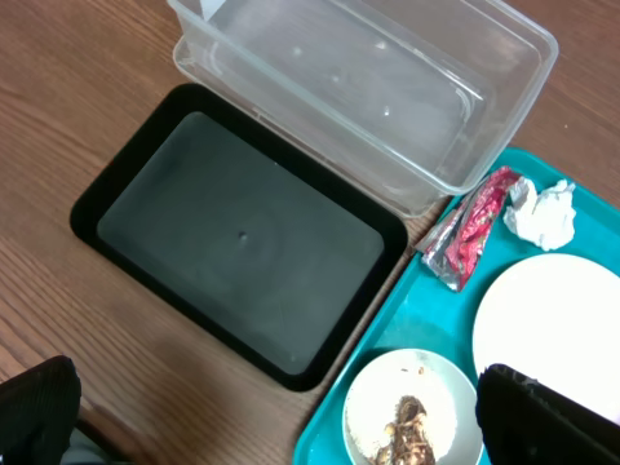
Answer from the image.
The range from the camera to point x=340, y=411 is 38.4 cm.
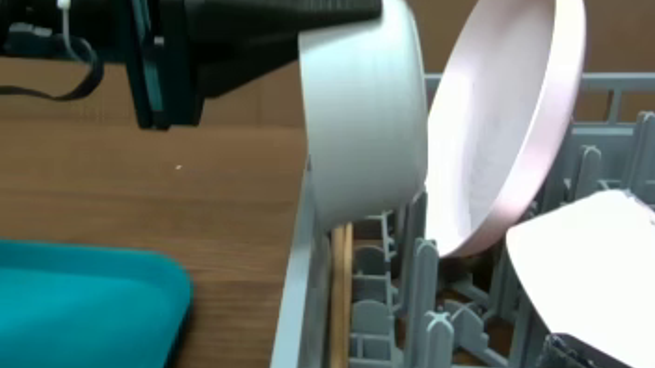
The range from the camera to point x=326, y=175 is 24.2 cm.
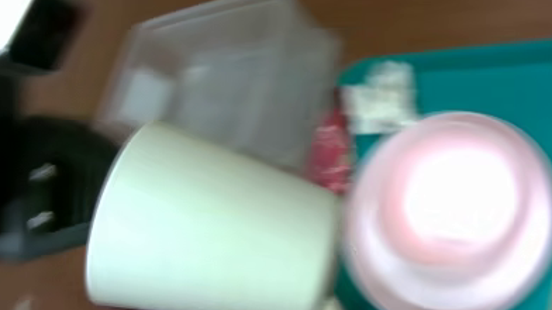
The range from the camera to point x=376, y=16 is 53.2 cm.
